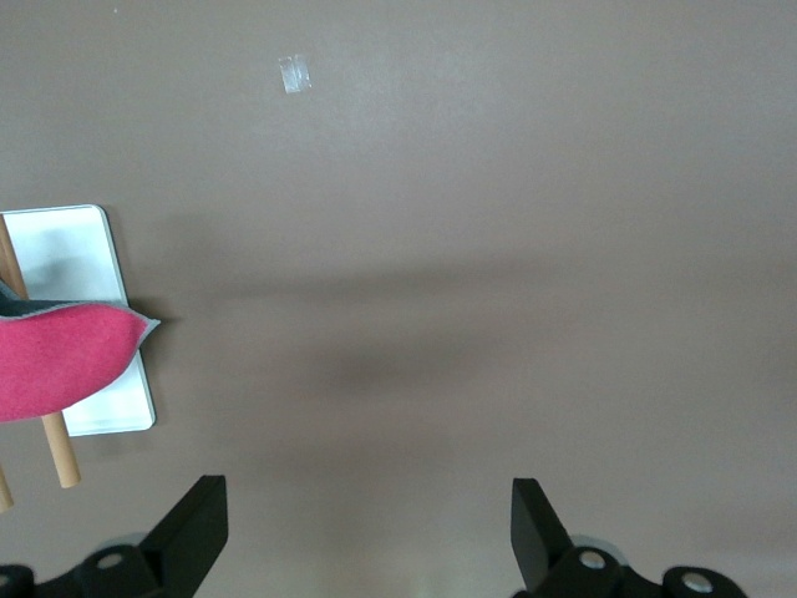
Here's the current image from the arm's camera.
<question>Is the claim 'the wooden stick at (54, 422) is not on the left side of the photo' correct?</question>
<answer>No</answer>
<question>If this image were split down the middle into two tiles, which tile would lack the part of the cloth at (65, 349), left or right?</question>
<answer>Right</answer>
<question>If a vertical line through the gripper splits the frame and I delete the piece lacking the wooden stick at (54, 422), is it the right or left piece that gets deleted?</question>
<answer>Right</answer>
